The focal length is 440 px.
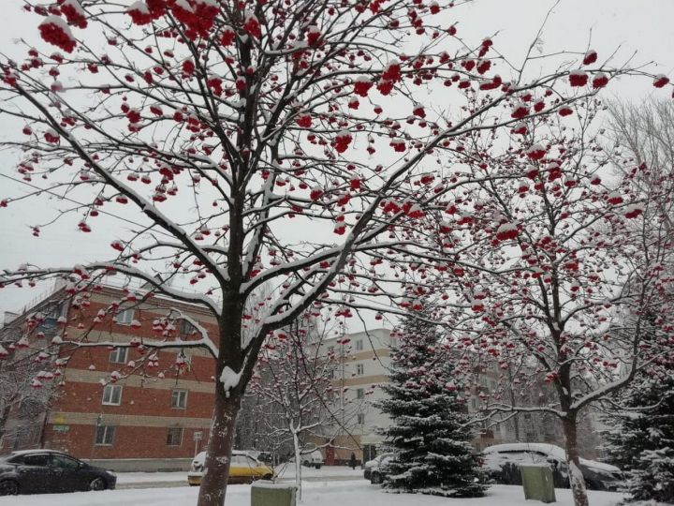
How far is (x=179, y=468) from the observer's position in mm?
26234

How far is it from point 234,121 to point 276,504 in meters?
6.96

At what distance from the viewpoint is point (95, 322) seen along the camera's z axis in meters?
4.98

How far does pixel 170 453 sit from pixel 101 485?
39.4 feet

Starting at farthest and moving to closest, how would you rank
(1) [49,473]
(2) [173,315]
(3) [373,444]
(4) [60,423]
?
(3) [373,444], (4) [60,423], (1) [49,473], (2) [173,315]

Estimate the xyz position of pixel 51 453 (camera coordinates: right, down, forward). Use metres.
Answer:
(-9.25, 6.49, 14.30)

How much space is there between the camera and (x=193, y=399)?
2828 cm

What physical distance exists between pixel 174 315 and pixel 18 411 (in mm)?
23037

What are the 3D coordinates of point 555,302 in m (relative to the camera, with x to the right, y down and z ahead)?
(4.81, 1.08, 9.72)

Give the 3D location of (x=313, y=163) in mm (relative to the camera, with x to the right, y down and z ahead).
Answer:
(-310, -1162, 5746)

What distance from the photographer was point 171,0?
2.97 metres

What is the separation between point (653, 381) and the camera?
11.8m

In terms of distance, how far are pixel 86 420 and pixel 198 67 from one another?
83.3ft

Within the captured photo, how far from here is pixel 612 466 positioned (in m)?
15.2

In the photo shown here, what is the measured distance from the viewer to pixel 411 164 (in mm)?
4328

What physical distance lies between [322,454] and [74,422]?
75.3 feet

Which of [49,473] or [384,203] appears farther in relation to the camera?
[49,473]

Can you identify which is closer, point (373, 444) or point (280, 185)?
point (280, 185)

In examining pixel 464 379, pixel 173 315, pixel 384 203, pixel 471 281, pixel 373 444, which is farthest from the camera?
pixel 373 444

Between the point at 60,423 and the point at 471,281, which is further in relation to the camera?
the point at 60,423

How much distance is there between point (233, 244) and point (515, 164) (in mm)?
4059

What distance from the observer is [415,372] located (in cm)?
936

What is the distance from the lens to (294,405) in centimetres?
1864
